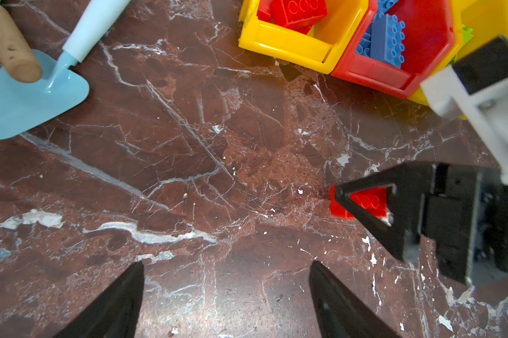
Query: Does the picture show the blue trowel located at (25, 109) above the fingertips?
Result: Yes
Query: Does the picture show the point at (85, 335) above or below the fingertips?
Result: Below
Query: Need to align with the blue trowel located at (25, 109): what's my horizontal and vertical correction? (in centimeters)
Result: Left by 17.4 cm; up by 4.9 cm
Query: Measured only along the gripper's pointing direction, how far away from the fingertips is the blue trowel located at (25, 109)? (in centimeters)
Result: Around 10.9 cm
